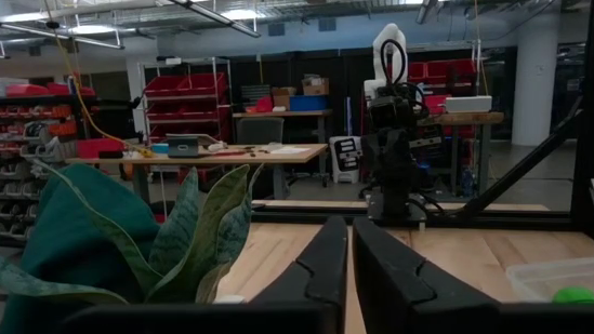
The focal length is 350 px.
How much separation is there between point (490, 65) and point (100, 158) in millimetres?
4829

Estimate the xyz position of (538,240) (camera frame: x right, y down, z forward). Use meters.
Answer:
(0.461, 0.140, 0.633)

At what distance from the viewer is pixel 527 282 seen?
1.247 feet

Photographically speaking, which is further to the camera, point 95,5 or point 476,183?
point 95,5

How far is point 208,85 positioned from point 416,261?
5.00 meters

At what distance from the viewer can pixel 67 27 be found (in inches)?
198.03

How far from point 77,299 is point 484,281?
512 millimetres

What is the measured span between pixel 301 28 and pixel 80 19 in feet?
10.37

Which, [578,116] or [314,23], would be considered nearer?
[578,116]

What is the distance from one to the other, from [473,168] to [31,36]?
19.772ft

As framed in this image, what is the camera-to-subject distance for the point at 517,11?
461.2 cm

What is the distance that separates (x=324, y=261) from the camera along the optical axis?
7.4 centimetres

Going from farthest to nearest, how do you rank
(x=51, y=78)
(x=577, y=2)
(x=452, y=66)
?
(x=51, y=78)
(x=577, y=2)
(x=452, y=66)

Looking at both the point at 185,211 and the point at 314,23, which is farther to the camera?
the point at 314,23

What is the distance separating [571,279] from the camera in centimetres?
41.1

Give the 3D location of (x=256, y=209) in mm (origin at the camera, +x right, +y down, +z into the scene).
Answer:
(-98, 106, 882)

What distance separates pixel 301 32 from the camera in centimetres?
506.7

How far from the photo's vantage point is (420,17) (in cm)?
473.5

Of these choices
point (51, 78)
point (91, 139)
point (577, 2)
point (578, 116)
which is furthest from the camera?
point (51, 78)

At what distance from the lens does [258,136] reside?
305.3cm

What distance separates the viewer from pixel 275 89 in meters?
4.63

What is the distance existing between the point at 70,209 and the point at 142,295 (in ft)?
0.28

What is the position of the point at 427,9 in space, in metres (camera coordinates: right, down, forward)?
(1.734, -2.089, 4.559)
